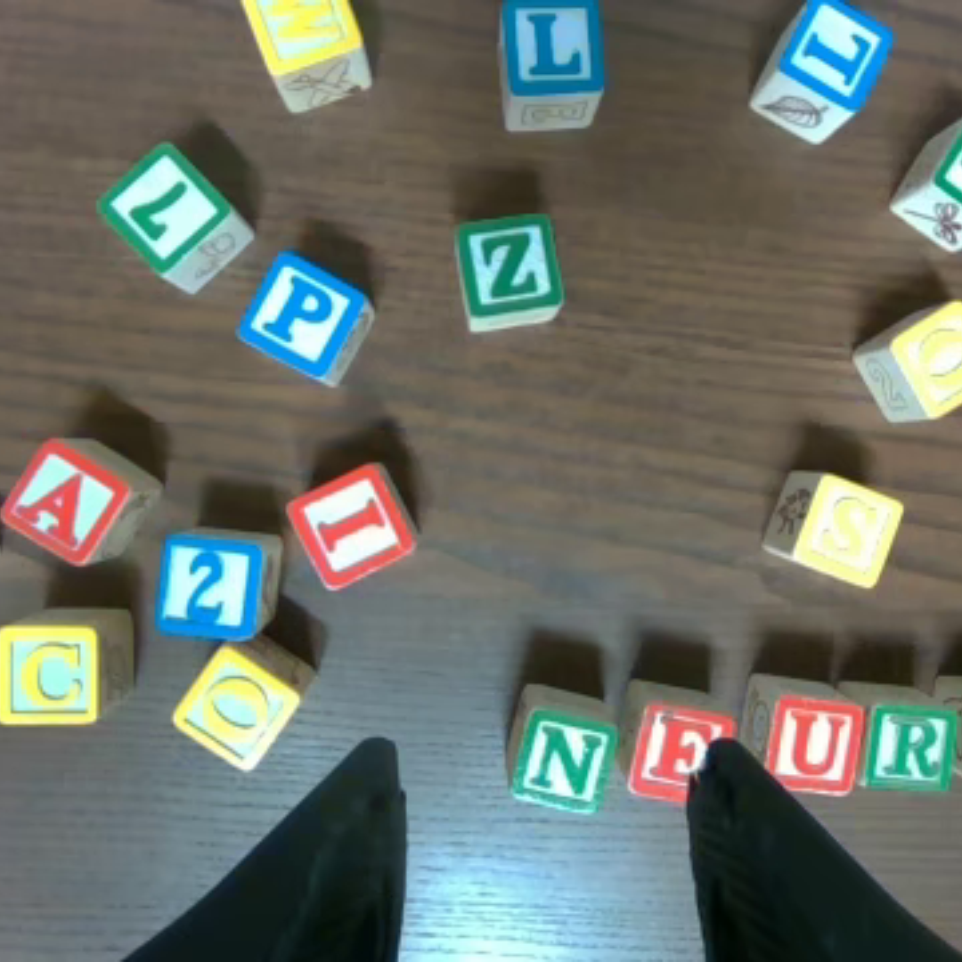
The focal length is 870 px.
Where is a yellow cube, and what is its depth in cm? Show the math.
Pixel: (233, 712)
Endpoints: (209, 750), (277, 647)
Size in the image = sqrt((277 - 209)**2 + (750 - 647)**2) = 123 px
True size ~ 3.6 cm
Distance from the camera = focal length * true size / size in the image = 870 * 3.6 / 123 = 25.5 cm
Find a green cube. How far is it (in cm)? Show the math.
Pixel: (509, 249)
Endpoints: (501, 220), (518, 323)
Size in the image = sqrt((518 - 501)**2 + (323 - 220)**2) = 104 px
True size ~ 3.2 cm
Distance from the camera = focal length * true size / size in the image = 870 * 3.2 / 104 = 26.8 cm
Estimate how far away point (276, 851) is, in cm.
6.8
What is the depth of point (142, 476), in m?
0.282
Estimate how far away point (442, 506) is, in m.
0.300
